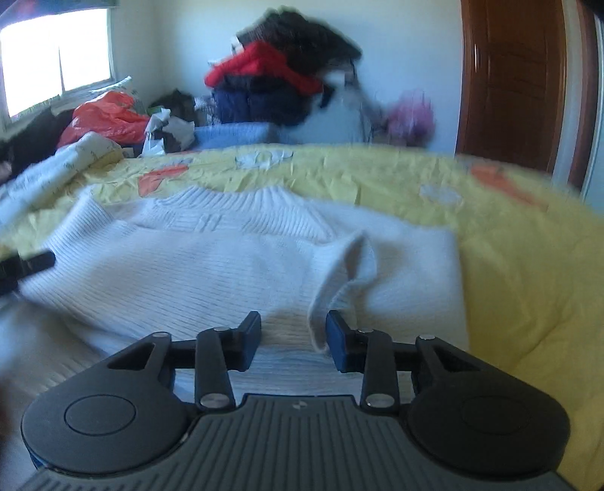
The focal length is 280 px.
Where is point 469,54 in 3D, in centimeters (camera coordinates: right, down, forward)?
(118.6, -138.2, 131.1)

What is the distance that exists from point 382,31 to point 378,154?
69.81 inches

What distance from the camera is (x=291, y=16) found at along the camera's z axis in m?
1.286

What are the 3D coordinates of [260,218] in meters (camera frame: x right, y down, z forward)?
(-0.040, -0.036, 0.292)

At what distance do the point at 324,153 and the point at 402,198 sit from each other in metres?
0.200

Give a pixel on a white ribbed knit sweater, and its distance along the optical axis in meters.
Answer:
(211, 261), 0.221 meters

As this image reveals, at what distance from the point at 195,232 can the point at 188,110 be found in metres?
2.171

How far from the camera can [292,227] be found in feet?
0.895

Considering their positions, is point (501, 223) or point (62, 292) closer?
point (62, 292)

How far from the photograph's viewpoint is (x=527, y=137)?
1463 mm

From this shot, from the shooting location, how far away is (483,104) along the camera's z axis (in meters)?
1.481

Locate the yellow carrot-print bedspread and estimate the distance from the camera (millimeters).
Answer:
(521, 242), 236 millimeters

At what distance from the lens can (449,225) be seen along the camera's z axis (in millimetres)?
270

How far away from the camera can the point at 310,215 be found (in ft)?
0.912

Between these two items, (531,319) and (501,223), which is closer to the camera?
(531,319)

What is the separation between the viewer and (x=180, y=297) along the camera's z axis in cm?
18.7

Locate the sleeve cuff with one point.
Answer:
(351, 272)

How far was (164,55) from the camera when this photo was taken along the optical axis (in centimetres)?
201.4

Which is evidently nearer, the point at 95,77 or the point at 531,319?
the point at 531,319

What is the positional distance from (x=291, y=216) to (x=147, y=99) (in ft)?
8.762
